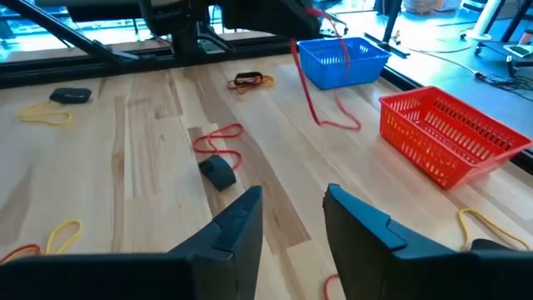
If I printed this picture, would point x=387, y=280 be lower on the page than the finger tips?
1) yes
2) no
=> 1
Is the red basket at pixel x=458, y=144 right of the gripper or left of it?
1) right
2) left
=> 1
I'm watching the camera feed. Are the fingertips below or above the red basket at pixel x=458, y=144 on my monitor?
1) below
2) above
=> 1
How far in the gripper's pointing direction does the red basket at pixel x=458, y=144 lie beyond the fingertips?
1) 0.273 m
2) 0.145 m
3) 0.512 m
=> 1
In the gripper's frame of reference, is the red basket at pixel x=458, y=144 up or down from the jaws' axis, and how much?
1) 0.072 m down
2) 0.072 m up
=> 1
